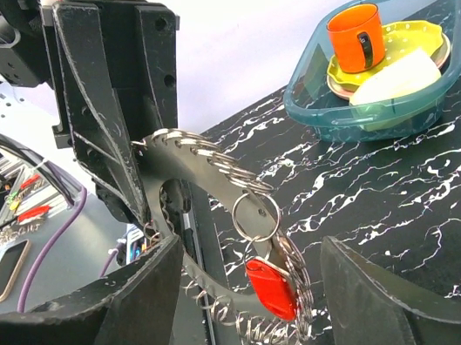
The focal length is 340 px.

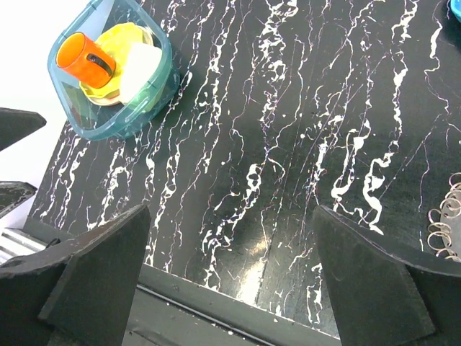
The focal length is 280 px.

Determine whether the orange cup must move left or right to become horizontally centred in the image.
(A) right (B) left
(A)

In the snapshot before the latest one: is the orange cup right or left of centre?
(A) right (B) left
(A)

